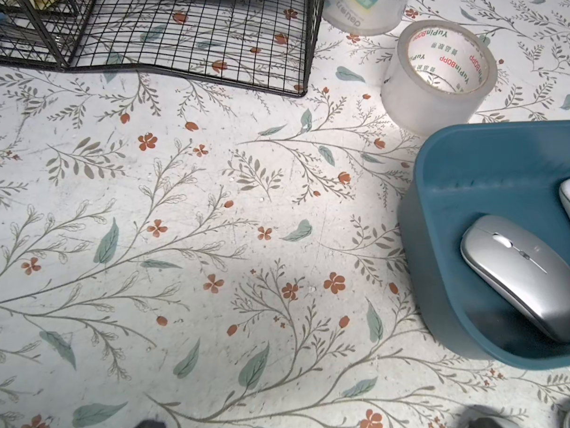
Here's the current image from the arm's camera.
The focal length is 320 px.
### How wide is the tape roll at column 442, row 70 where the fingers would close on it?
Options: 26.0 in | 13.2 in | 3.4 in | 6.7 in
3.4 in

